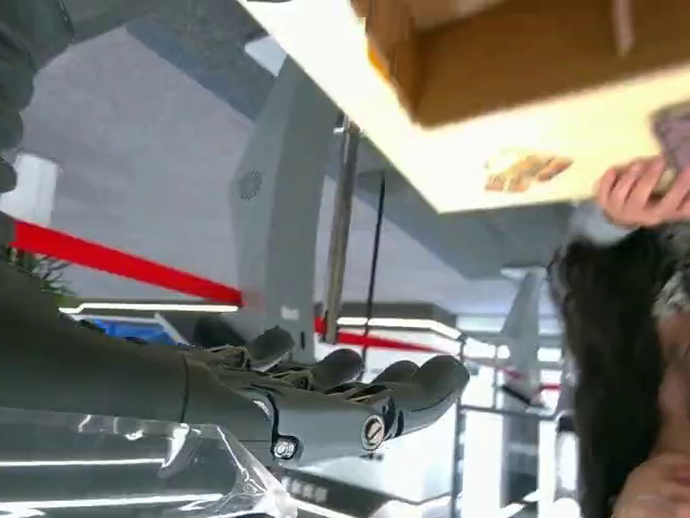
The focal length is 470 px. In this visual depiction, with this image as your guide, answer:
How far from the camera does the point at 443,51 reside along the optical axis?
253 millimetres

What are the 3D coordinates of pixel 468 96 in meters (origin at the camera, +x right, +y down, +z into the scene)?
(0.062, -0.082, 0.238)

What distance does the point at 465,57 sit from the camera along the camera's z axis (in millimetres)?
245

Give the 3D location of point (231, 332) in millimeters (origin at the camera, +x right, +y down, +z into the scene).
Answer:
(-283, 184, 1148)

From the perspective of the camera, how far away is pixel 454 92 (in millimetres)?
243

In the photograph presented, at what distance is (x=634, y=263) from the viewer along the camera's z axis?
0.71m

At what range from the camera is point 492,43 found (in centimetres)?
23.8

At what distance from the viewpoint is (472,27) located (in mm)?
247

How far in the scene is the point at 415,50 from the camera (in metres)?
0.25

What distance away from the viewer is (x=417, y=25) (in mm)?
257

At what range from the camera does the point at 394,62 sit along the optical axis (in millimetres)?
230

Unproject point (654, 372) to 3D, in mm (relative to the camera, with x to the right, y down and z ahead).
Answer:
(428, 158, 657)
